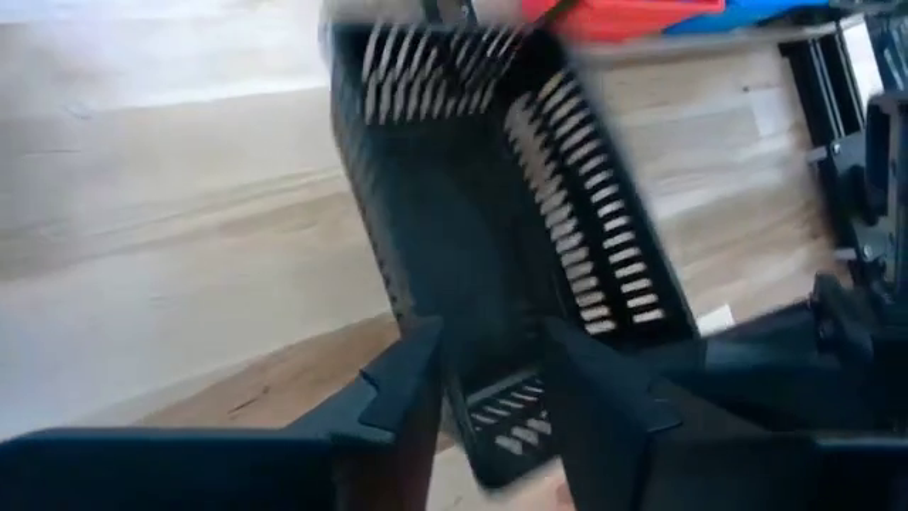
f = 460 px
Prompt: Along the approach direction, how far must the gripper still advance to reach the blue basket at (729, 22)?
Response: Approximately 0.273 m.

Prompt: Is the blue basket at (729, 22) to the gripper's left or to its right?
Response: Right.

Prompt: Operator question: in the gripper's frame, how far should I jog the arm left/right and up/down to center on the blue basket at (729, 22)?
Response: 0.187 m right; 0.105 m up.

